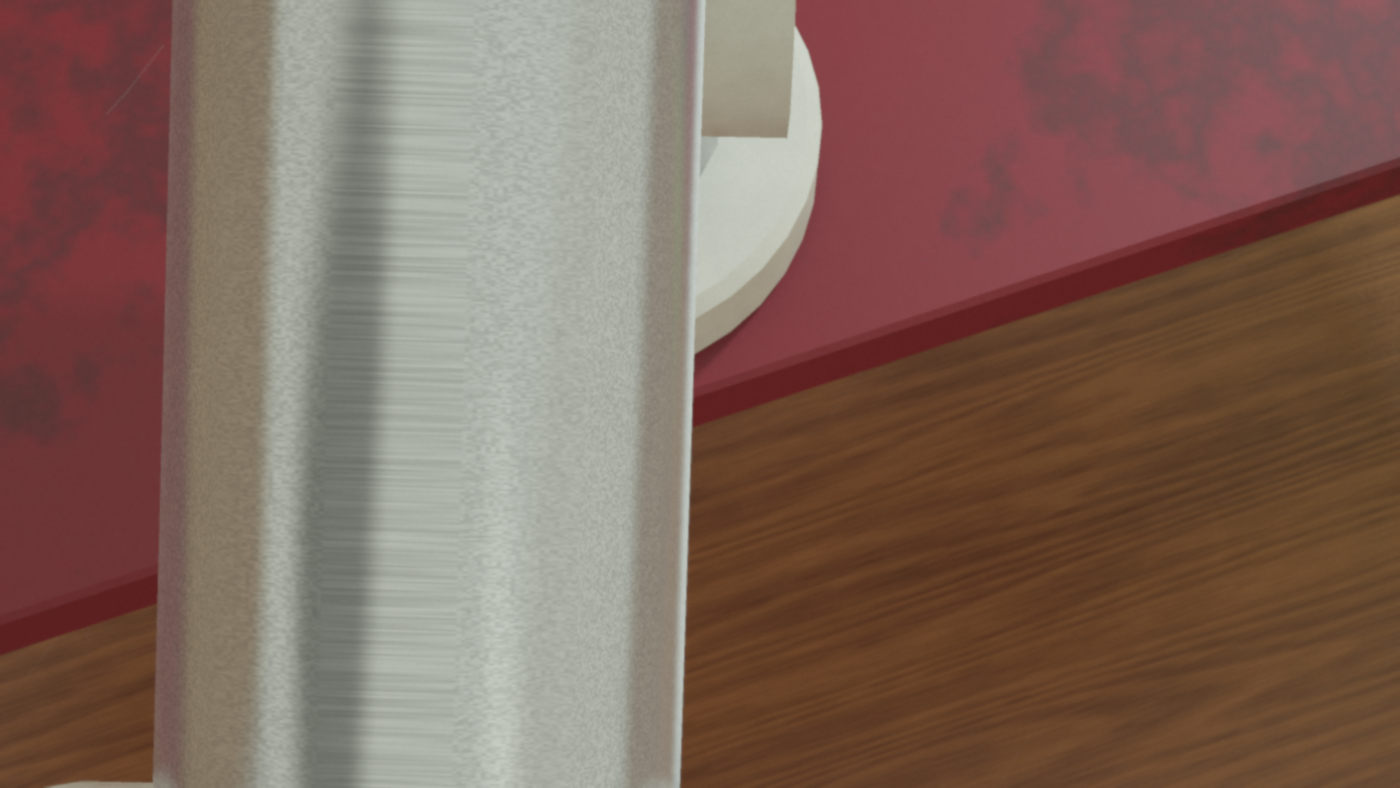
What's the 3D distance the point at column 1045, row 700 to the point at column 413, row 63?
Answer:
47.4 in
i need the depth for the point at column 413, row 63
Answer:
11.8 in
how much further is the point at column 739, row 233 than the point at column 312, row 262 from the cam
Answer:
12.3 in
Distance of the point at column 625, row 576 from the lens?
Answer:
12.5 in
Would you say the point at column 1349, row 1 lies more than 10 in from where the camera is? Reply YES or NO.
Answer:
YES
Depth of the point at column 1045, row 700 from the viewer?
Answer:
57.1 in
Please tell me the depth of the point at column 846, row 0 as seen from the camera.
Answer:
26.7 in
